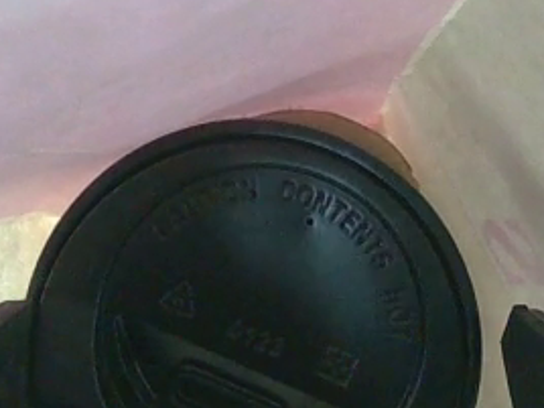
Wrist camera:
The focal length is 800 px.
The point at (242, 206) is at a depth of 5.2 inches.
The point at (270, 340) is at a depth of 5.2 inches.
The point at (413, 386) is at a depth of 5.1 inches.
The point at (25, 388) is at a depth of 5.6 inches.
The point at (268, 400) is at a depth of 5.2 inches.
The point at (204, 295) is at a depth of 5.2 inches.
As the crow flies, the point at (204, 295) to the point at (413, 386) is 1.5 inches.
